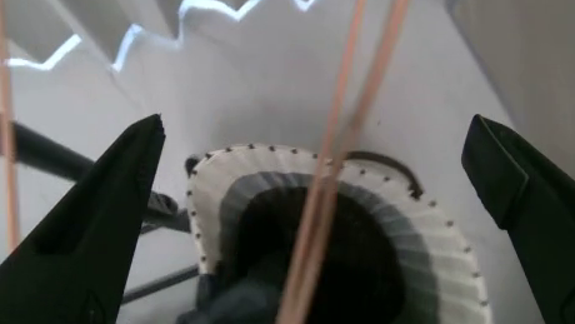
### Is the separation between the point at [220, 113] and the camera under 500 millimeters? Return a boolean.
false

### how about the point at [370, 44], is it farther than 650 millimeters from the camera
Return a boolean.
true

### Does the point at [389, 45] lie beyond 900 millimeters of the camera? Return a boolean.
true

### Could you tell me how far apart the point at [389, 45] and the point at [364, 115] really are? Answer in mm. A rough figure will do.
222 millimeters

